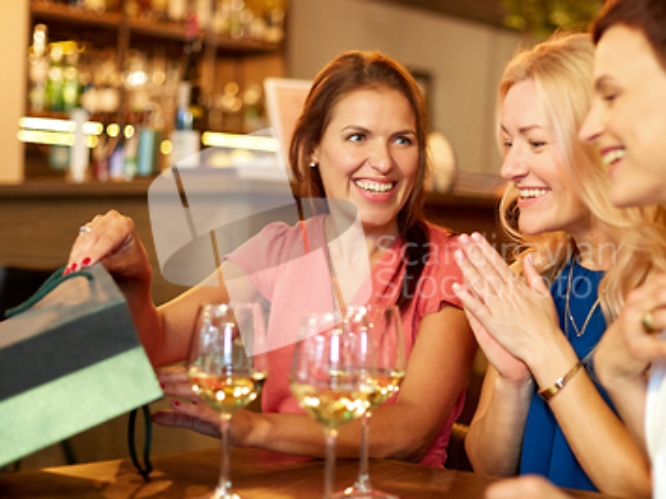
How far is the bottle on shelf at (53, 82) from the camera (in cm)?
497.3
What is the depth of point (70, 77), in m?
4.977
